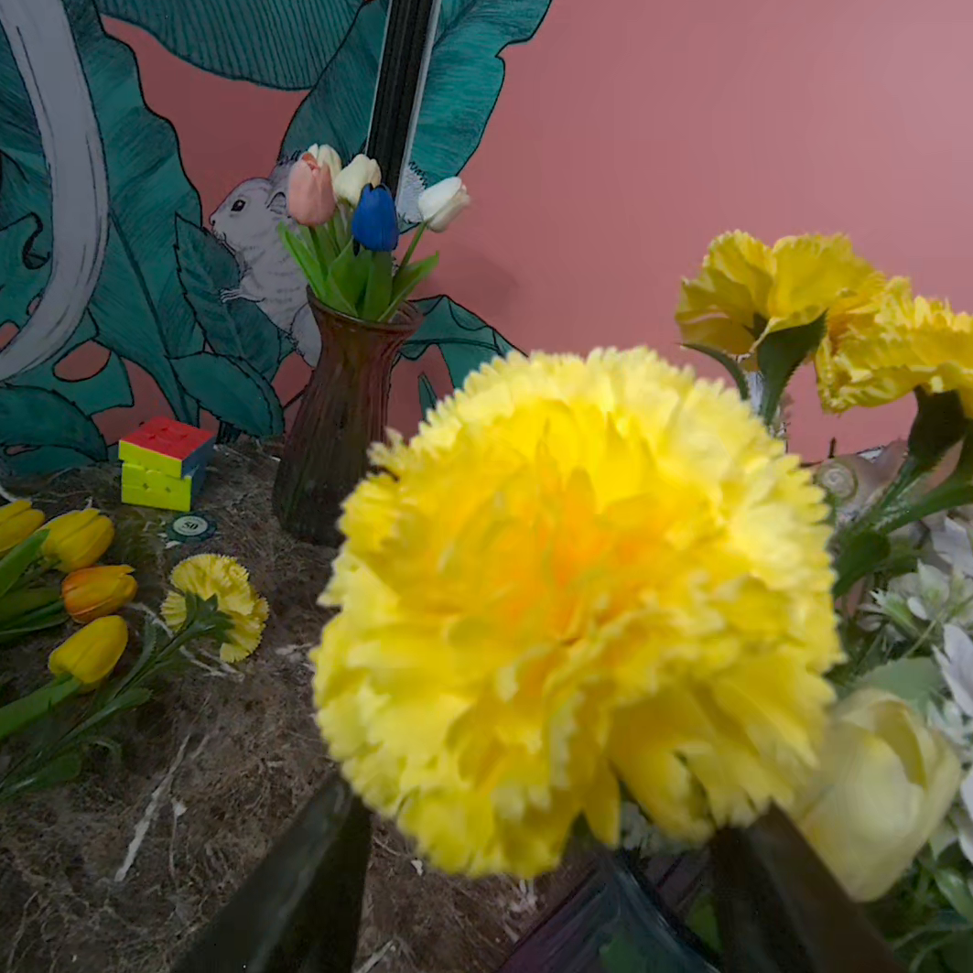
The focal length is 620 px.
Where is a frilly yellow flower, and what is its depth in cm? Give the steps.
Position in the image: (209, 576)
Endpoints: (171, 572), (262, 631)
Size in the image = sqrt((262 - 171)^2 + (631 - 572)^2) = 108 px
Real size: about 7.7 cm
Depth = focal length * real size / size in the image = 620 * 7.7 / 108 = 44.2 cm
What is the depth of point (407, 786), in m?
0.068
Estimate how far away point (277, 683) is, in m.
0.448
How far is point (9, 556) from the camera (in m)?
0.394
